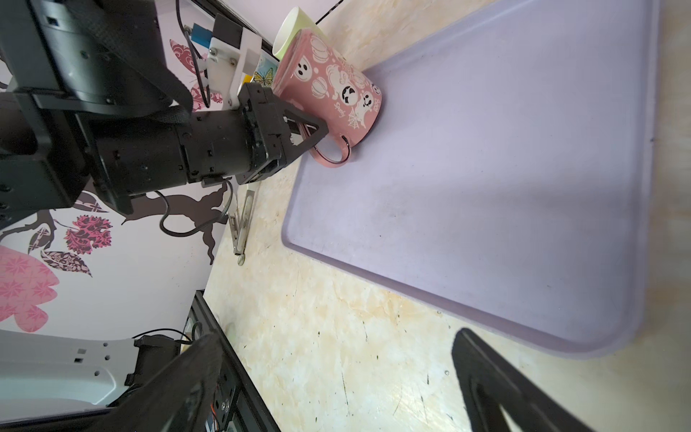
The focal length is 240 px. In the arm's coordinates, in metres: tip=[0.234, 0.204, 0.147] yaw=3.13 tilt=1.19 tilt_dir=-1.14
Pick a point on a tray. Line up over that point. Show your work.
Tray: at (523, 187)
Going straight down, the gripper lands at: (475, 354)
Offset right in the image ≈ 0.064 m
Offset up in the image ≈ 0.100 m
Image right, in the arm's axes = (cos(yaw), sin(yaw)) = (cos(3.13), sin(3.13)) = (-1.000, 0.012)
Image up, in the arm's axes = (-sin(yaw), cos(yaw)) = (-0.012, -1.000)
Move = offset right · image right + offset up · image up = 0.064 · (-1.000, 0.012) + 0.100 · (-0.012, -1.000) = (-0.065, -0.099) m
Target = tip + move = (0.234, 0.204) + (-0.065, -0.099) = (0.169, 0.105) m
Length of the move = √((-0.065)² + (-0.099)²) = 0.118 m
Already lined up (within 0.02 m)? 0.118 ≥ 0.02, so no
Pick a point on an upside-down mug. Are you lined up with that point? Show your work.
Upside-down mug: at (332, 87)
Going straight down, the gripper lands at: (475, 354)
Offset right in the image ≈ -0.054 m
Offset up in the image ≈ 0.248 m
Image right, in the arm's axes = (cos(yaw), sin(yaw)) = (cos(3.13), sin(3.13)) = (-1.000, 0.012)
Image up, in the arm's axes = (-sin(yaw), cos(yaw)) = (-0.012, -1.000)
Move = offset right · image right + offset up · image up = -0.054 · (-1.000, 0.012) + 0.248 · (-0.012, -1.000) = (0.051, -0.249) m
Target = tip + move = (0.234, 0.204) + (0.051, -0.249) = (0.285, -0.045) m
Length of the move = √(0.051² + (-0.249)²) = 0.254 m
Lined up (within 0.02 m)? 0.254 ≥ 0.02, so no
